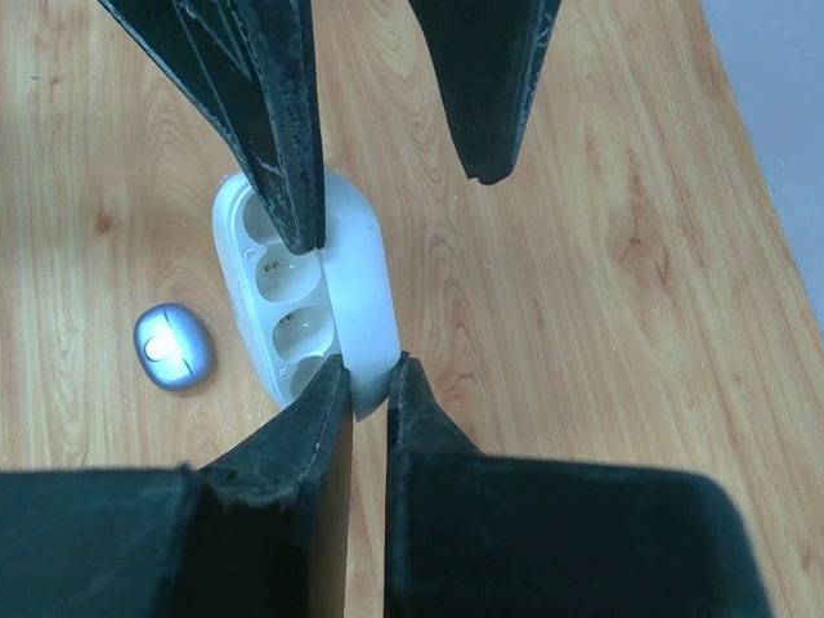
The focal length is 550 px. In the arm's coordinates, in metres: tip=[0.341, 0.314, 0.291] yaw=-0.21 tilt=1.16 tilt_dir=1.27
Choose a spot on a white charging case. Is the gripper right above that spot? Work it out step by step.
White charging case: at (363, 277)
Going straight down, the gripper lands at: (312, 430)
Gap right in the image ≈ -0.005 m (as if seen from straight overhead; perspective puts the point's pixel right of the landing spot)
Gap up in the image ≈ 0.016 m
Image right, in the arm's axes = (cos(yaw), sin(yaw)) = (cos(-0.21), sin(-0.21)) = (0.978, -0.208)
Image up, in the arm's axes = (-sin(yaw), cos(yaw)) = (0.208, 0.978)
Move = gap right * image right + gap up * image up = -0.005 * (0.978, -0.208) + 0.016 * (0.208, 0.978) = (-0.002, 0.017) m
Target = tip + move = (0.341, 0.314) + (-0.002, 0.017) = (0.339, 0.331) m
Length of the move = sqrt((-0.002)^2 + 0.017^2) = 0.017 m
Lined up (within 0.02 m)? 0.017 < 0.02, so yes
